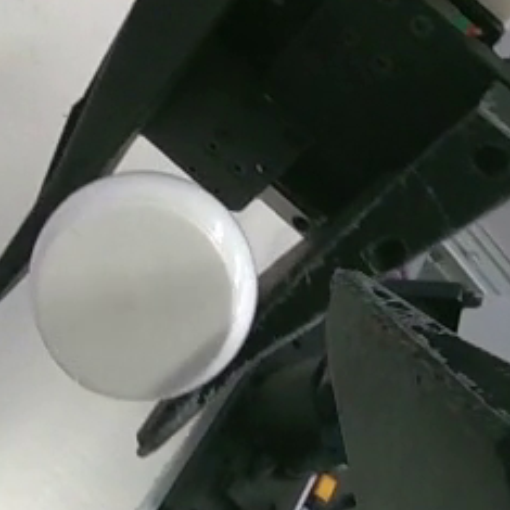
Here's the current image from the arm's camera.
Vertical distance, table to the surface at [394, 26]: 30 cm.
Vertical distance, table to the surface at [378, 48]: 30 cm.
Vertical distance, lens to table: 40 cm.
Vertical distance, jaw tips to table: 28 cm.
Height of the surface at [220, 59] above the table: 25 cm.
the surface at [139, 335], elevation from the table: 27 cm.
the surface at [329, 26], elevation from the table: 29 cm.
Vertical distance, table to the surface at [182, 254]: 28 cm.
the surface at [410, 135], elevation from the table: 29 cm.
